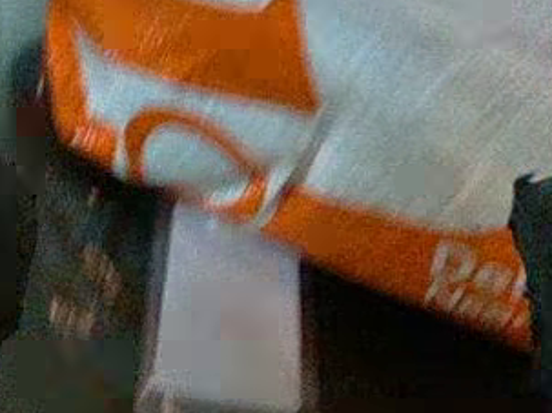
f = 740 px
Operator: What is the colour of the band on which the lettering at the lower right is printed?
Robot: The band is orange.
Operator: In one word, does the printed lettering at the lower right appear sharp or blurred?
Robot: Blurred
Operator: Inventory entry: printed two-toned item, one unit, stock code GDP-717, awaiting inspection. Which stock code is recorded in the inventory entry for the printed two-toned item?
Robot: GDP-717
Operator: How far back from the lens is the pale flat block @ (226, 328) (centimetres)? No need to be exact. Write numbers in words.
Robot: Twenty-six centimetres.
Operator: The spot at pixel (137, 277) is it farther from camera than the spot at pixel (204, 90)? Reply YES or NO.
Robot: YES.
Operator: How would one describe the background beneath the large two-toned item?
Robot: A dark, indistinct background
